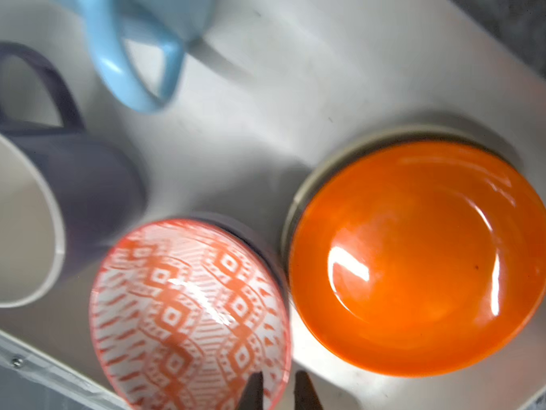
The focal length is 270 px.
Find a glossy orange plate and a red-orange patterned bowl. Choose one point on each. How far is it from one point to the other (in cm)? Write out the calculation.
Glossy orange plate: pixel (421, 246), depth ~ 17.2 cm
Red-orange patterned bowl: pixel (189, 316), depth ~ 17.8 cm
Gap across the image ~ 15.7 cm
Depth gap = 17.8 - 17.2 = 0.6 cm
Distance = sqrt(gap across the image**2 + depth gap**2) = sqrt(15.7**2 + 0.6**2) = 15.7 cm
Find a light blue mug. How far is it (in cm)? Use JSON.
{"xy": [165, 24], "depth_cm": 13.7}
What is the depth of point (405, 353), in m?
0.189
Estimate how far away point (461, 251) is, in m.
0.168
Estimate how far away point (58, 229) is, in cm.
12.8
